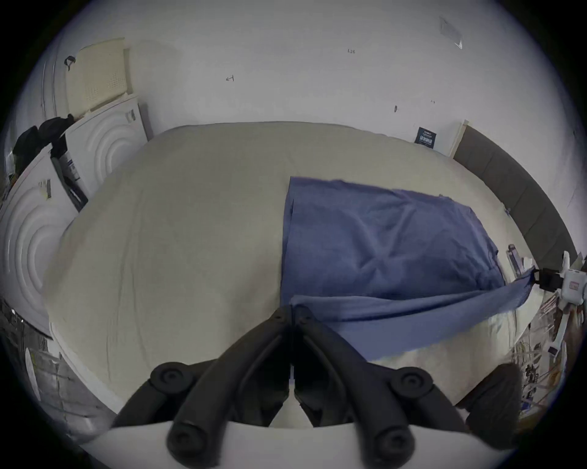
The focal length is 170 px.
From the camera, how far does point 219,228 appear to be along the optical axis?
0.28m

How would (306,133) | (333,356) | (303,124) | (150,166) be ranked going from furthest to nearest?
(303,124)
(306,133)
(150,166)
(333,356)

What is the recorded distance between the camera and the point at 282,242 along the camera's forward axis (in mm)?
271

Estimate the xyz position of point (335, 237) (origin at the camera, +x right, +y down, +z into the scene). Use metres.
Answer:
(0.068, 0.003, 0.275)

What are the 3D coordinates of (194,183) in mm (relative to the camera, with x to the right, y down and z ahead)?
(-245, -128, 369)

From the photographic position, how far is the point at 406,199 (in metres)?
0.34

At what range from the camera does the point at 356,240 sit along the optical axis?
0.867ft

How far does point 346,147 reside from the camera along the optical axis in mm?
576

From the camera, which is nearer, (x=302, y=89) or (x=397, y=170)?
(x=397, y=170)

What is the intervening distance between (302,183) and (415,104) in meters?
1.08

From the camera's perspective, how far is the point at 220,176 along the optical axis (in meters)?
0.39

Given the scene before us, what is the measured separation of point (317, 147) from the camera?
1.778 feet

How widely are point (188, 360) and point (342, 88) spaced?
117.5cm

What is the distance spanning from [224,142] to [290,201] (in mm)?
443

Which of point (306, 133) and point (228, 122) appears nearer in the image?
point (306, 133)

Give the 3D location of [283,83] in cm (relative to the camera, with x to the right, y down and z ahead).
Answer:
(-5.7, -80.8, 69.1)

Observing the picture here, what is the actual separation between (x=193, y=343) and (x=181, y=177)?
1.336 ft

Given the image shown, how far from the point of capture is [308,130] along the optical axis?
696 mm

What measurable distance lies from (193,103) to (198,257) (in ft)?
3.43

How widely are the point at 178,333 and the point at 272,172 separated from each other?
38.2 cm

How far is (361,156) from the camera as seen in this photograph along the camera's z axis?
525mm

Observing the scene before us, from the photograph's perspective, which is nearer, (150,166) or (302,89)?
(150,166)

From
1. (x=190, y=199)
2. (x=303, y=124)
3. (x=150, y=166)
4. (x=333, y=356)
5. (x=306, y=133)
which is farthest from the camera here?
(x=303, y=124)
